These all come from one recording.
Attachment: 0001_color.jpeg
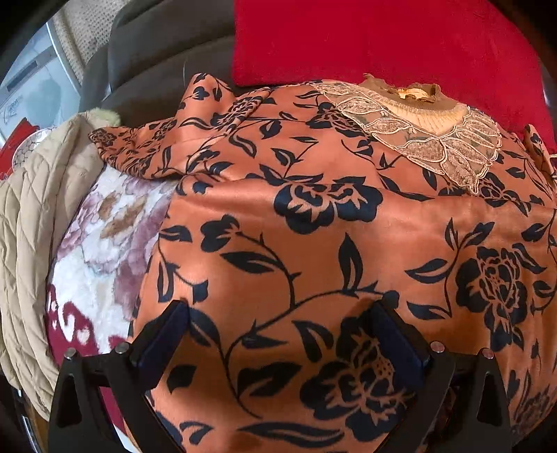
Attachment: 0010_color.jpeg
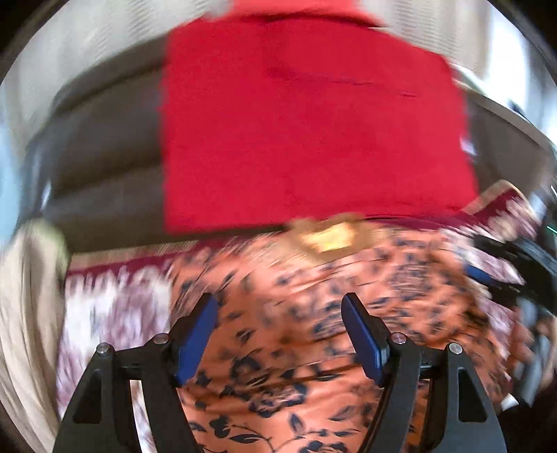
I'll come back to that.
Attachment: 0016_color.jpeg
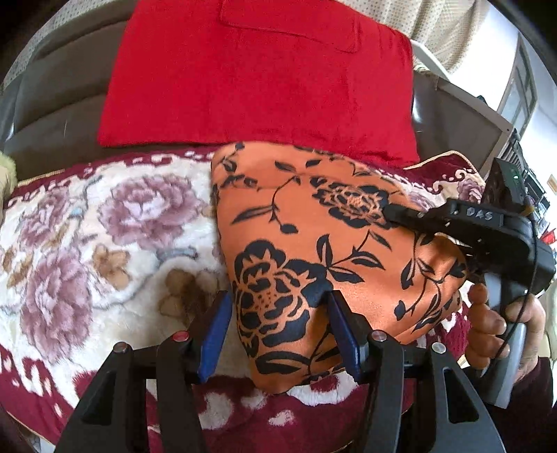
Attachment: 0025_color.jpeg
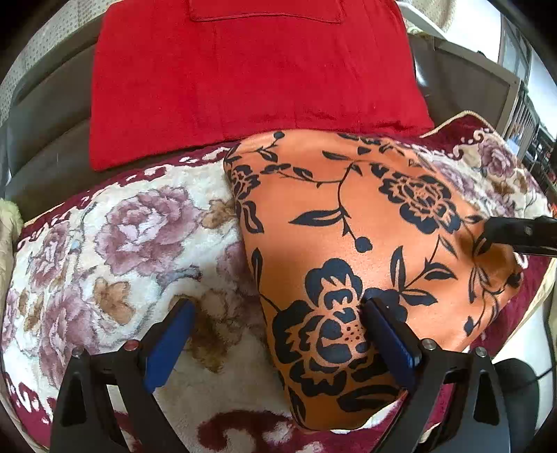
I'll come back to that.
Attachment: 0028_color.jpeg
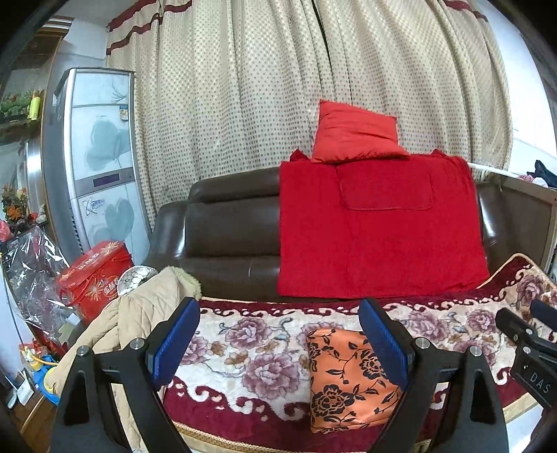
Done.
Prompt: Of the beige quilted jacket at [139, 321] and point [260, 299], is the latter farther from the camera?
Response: yes

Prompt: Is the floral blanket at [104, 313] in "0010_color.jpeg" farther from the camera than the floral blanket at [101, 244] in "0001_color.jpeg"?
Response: yes

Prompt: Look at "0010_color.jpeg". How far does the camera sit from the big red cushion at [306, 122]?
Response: 37.3 cm

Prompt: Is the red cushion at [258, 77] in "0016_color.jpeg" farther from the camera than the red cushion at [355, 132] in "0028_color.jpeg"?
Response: no

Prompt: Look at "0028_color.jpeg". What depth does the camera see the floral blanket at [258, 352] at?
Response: 47.1 cm

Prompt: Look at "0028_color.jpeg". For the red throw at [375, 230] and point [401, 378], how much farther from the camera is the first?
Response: 62.8 cm

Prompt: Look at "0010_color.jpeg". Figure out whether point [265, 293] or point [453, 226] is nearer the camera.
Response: point [265, 293]

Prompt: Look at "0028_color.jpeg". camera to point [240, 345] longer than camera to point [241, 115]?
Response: no

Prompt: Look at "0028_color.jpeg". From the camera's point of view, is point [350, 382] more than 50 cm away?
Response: no

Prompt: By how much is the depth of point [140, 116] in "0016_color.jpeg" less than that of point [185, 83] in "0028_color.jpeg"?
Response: 55.2 cm

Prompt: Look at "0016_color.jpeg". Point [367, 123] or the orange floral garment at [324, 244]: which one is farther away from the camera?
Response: point [367, 123]

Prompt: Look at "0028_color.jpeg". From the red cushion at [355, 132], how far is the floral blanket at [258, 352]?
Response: 88.6 cm

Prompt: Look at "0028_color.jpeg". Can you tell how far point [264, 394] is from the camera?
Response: 35.3 cm

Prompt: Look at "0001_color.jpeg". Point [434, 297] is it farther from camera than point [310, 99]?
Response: no

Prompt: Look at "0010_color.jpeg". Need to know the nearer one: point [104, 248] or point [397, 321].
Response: point [397, 321]

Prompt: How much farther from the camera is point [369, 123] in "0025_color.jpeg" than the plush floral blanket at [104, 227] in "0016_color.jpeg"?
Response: 21.1 cm

